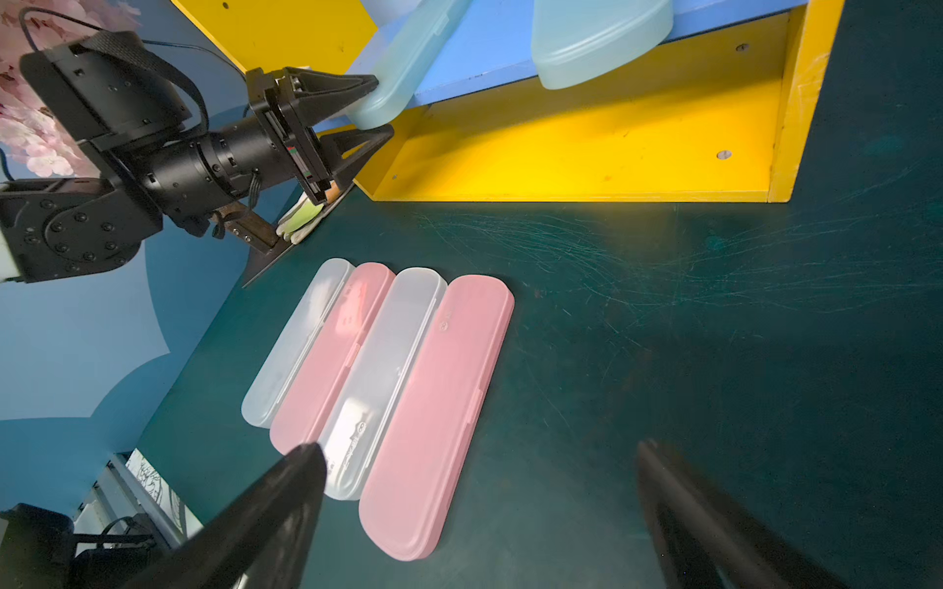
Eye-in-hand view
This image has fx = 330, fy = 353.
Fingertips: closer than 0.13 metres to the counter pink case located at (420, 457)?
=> No
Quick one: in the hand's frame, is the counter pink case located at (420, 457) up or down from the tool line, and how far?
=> Down 0.154 metres
